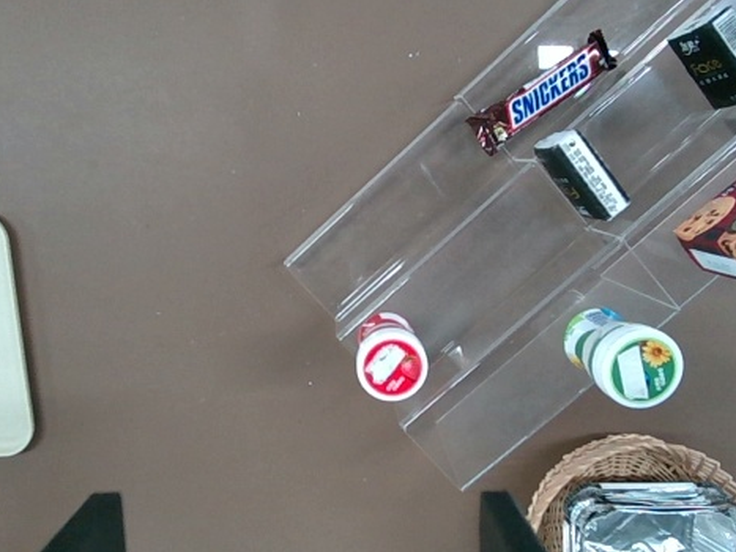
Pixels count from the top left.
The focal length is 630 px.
estimated depth of the point at (13, 52):
57.8 cm
estimated depth of the point at (489, 355):
61.3 cm
the point at (52, 144) depth (from camera):
59.1 cm
